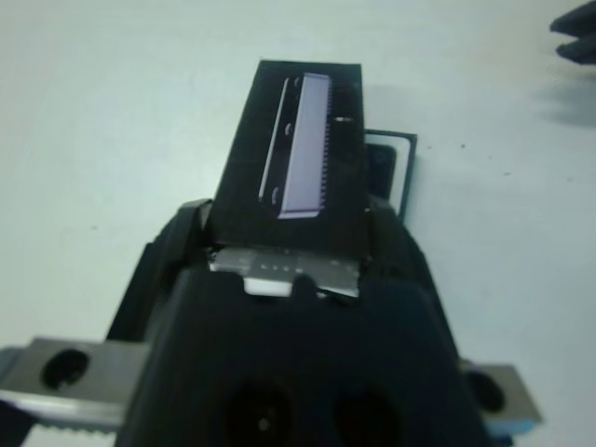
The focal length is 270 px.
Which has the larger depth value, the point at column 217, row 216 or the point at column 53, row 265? The point at column 53, row 265.
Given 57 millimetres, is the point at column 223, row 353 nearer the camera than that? Yes.
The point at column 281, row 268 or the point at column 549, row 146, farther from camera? The point at column 549, row 146.
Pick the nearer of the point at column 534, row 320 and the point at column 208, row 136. The point at column 534, row 320.
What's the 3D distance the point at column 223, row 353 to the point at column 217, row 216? 58 millimetres.
